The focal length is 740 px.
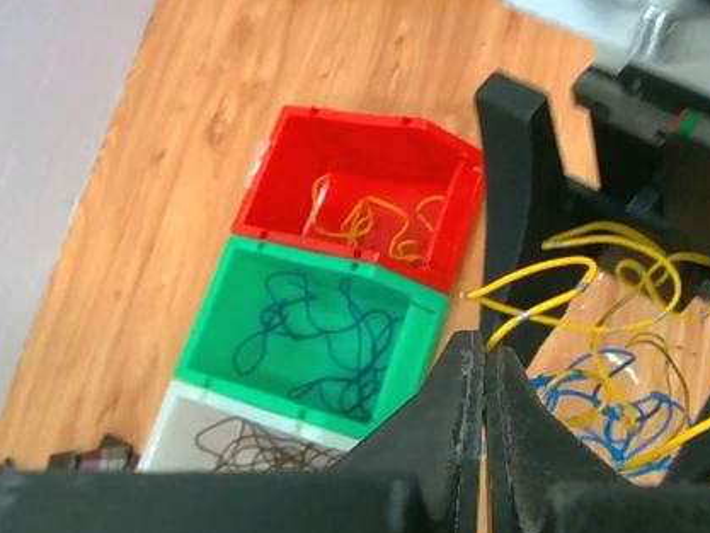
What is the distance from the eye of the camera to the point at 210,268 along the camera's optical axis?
0.724m

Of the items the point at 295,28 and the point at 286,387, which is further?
the point at 295,28

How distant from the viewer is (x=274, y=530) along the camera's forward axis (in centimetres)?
3.4

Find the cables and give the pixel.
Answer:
(622,275)

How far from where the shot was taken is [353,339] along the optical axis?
0.617 m

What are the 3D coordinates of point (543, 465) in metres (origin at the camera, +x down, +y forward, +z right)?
(0.023, 0.082, 0.022)

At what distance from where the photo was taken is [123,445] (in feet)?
2.288

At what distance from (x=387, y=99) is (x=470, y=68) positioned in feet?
0.276

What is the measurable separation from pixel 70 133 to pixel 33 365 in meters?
0.239

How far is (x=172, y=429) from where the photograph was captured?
23.46 inches

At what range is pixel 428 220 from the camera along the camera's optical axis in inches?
24.46

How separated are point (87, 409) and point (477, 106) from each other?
2.067 feet

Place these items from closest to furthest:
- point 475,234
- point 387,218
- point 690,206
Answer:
point 690,206 < point 475,234 < point 387,218

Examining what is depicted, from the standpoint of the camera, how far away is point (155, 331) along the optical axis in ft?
2.393

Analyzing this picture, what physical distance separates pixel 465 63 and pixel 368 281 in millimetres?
241

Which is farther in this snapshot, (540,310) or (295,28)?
(295,28)

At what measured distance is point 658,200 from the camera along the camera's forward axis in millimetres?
212

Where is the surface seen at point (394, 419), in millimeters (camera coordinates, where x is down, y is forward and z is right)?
(21, 101, 6)
